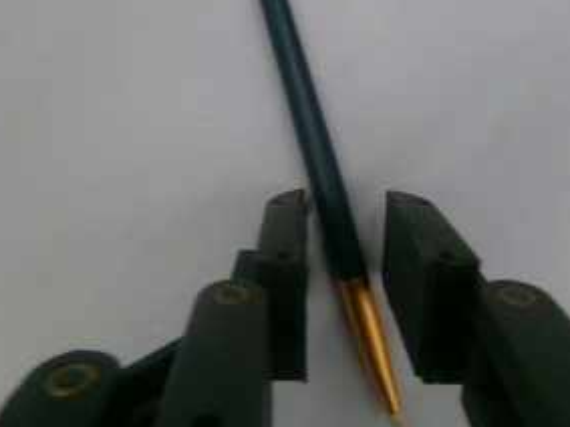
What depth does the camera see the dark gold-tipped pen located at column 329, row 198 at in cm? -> 10.5 centimeters
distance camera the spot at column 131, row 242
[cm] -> 11.1 centimeters
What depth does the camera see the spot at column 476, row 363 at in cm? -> 7.0 centimeters
